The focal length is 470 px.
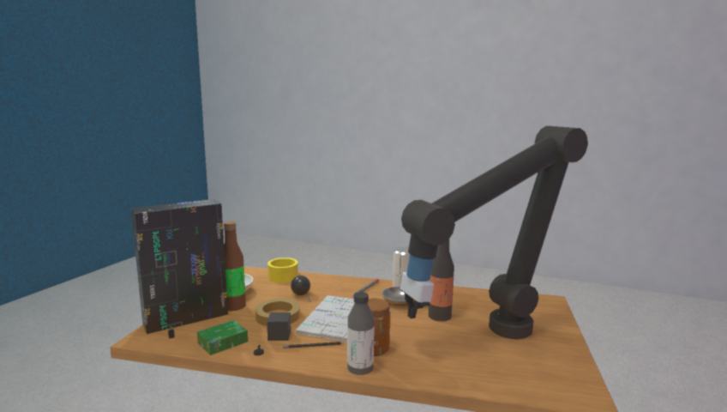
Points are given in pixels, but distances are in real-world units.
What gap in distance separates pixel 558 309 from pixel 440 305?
1.123 ft

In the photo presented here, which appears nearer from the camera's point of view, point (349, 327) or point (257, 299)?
point (349, 327)

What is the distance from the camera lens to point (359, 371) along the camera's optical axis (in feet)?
3.122

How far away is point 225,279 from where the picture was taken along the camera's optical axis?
1.189 metres

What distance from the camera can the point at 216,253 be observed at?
1162 mm

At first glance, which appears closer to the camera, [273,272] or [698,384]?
[273,272]

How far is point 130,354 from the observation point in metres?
1.044

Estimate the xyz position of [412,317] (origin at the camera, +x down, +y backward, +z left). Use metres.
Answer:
(0.237, -1.005, -0.105)

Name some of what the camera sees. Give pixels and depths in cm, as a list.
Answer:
- box (180, 263): 111.8 cm
- bottle (441, 285): 116.4 cm
- cube (279, 326): 107.6 cm

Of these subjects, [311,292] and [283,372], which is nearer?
[283,372]

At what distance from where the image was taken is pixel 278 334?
1080 mm

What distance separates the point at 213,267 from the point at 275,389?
124.1 cm

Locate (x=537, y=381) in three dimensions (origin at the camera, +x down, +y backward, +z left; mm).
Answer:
(349, -938, -348)

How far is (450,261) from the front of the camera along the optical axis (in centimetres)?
116.4

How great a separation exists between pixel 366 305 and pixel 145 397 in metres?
1.675

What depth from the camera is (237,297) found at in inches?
48.36

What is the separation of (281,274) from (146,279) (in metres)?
0.420

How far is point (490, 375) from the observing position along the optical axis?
0.957 meters
